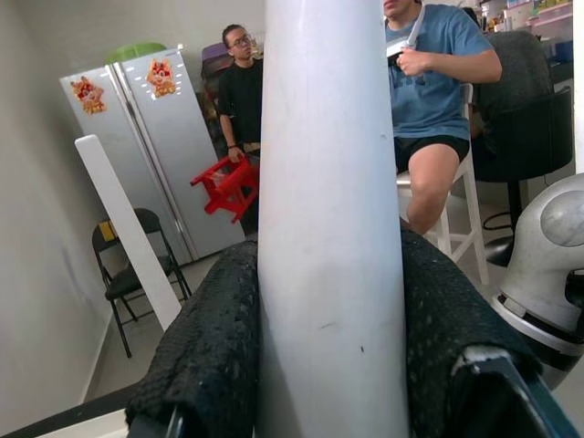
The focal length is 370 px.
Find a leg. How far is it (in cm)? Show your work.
Location: (434, 163)
Edge pixels: (412, 182), (447, 194)
Span in pixels = sqrt((447 - 412)^2 + (194 - 182)^2) = 37 px
Physical span: about 10.2 cm
Distance from the camera = focal length * physical span / span in pixels = 370 * 10.2 / 37 = 102.0 cm
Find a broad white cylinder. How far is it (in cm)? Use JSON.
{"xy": [333, 380], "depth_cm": 6.8}
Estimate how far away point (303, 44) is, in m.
0.08
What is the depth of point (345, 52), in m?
0.08
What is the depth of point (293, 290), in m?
0.07
